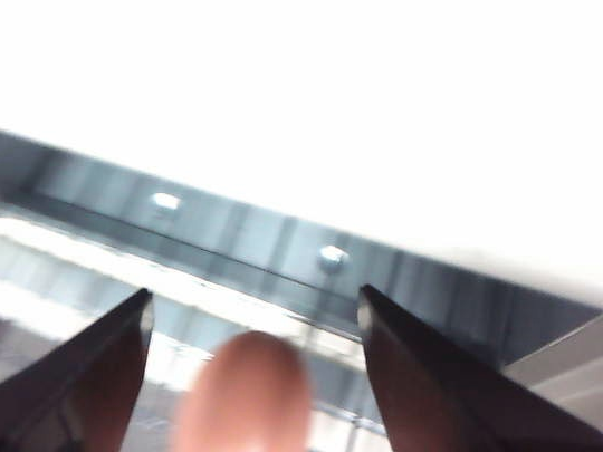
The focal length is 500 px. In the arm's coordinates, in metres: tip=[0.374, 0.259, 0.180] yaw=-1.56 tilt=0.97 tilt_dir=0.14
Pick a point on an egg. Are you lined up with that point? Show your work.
Egg: at (246, 397)
Spot straight below the gripper: (258, 303)
Error right in the picture ~ -0.012 m
Error up in the picture ~ -0.013 m
Picture right, in the arm's axes = (cos(yaw), sin(yaw)) = (cos(-1.56), sin(-1.56)) = (0.011, -1.000)
Picture up, in the arm's axes = (-sin(yaw), cos(yaw)) = (1.000, 0.011)
Move = error right * picture right + error up * picture up = -0.012 * (0.011, -1.000) + (-0.013) * (1.000, 0.011) = (-0.013, 0.012) m
New position = tip + move = (0.374, 0.259) + (-0.013, 0.012) = (0.361, 0.271) m
Length of the move = sqrt((-0.013)**2 + 0.012**2) = 0.018 m
Lined up (within 0.02 m)? 0.018 < 0.02, so yes
